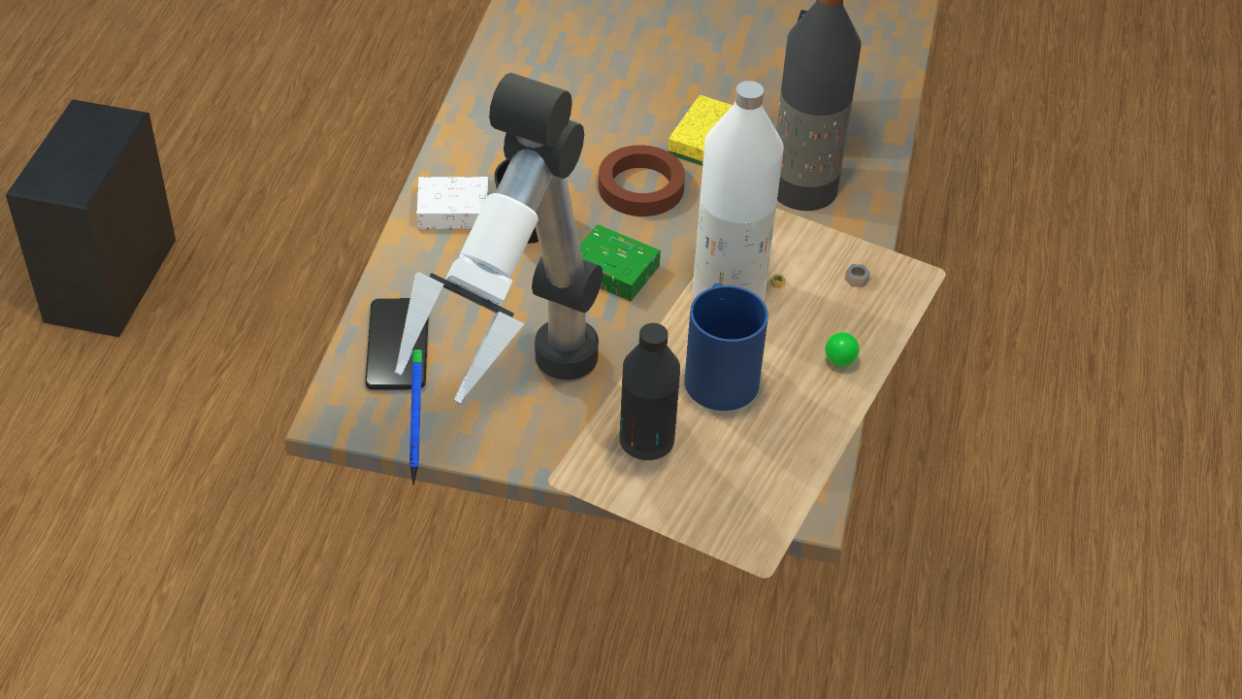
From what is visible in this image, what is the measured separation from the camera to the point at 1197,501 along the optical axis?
298.5 cm

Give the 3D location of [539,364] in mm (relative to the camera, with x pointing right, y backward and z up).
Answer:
(-93, -2055, -17)

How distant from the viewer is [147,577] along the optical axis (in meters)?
2.815

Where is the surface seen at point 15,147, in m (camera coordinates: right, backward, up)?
(-1.189, -3.505, 0.397)

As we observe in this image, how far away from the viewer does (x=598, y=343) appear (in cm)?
205.3

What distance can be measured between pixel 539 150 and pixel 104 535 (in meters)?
1.452

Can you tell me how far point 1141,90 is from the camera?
3.734 m

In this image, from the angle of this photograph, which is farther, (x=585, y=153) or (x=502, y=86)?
(x=585, y=153)

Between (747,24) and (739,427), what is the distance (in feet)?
2.471

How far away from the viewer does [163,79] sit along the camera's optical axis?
12.015ft

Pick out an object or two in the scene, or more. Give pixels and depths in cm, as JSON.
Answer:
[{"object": "box", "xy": [450, 201], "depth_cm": 221.6}]

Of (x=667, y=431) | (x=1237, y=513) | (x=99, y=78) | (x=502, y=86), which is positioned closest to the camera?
(x=502, y=86)

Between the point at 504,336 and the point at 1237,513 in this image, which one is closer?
the point at 504,336

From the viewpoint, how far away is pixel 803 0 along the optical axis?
2.572 m

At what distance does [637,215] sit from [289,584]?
3.123ft

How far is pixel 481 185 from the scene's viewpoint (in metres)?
2.238

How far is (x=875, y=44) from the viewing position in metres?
2.507

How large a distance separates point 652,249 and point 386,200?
4.483 feet
